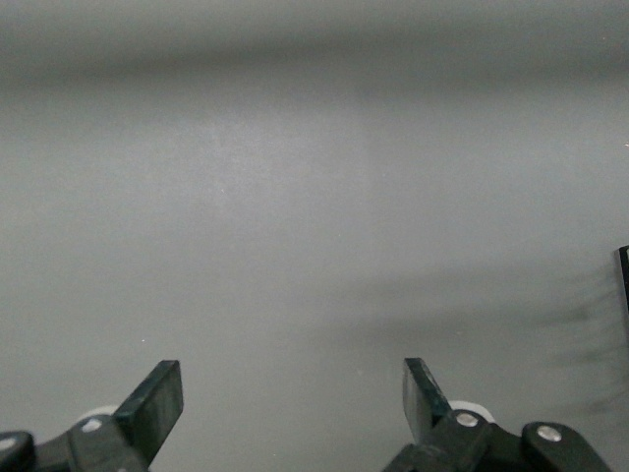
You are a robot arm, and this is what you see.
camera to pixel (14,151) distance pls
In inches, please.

21.1

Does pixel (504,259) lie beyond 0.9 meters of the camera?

No.

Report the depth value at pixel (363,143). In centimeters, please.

53.5

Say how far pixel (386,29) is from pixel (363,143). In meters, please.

0.159

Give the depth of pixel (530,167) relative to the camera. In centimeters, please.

53.7

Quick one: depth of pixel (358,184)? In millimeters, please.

540

